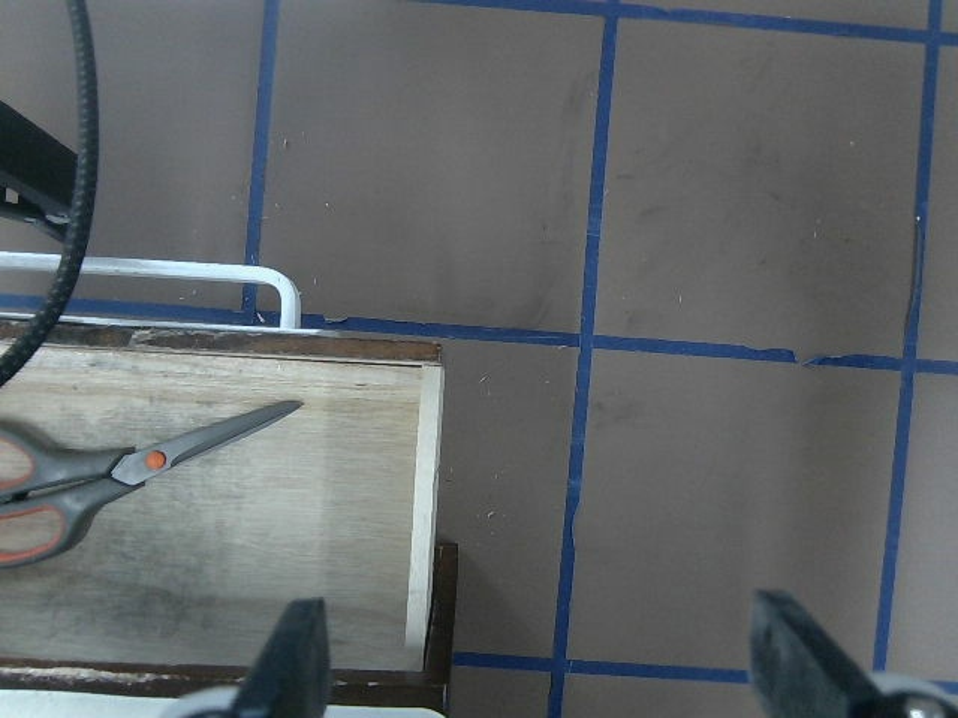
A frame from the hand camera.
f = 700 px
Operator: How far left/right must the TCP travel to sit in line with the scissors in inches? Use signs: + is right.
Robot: -9.6
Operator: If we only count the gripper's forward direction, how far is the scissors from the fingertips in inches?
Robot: 7.7
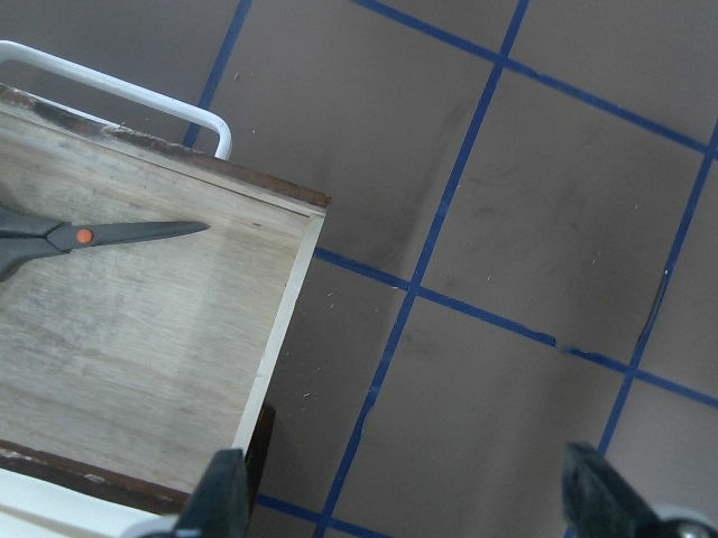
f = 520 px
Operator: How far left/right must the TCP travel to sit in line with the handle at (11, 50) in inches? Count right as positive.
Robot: -9.4
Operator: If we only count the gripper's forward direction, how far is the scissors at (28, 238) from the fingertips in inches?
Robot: 7.5
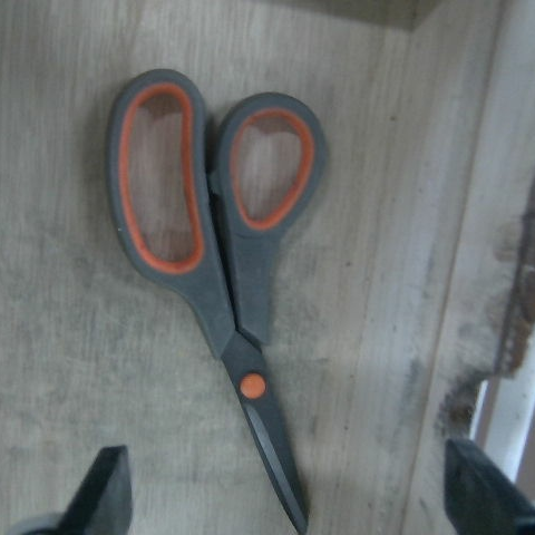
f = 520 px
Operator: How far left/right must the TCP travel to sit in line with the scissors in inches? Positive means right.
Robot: -0.8
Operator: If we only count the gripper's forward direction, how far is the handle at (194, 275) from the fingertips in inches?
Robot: 1.2
